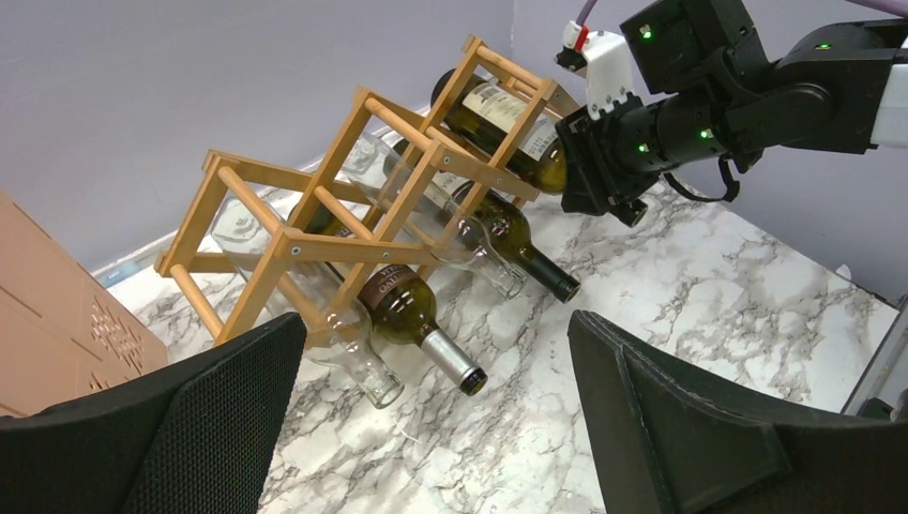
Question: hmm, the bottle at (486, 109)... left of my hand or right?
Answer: right

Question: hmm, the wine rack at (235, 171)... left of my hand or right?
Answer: left

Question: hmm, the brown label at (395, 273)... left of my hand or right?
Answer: left

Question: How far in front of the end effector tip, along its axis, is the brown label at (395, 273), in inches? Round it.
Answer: 8in

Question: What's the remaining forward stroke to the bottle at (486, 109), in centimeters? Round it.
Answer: 40cm

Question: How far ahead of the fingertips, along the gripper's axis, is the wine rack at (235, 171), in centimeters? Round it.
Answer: 24cm

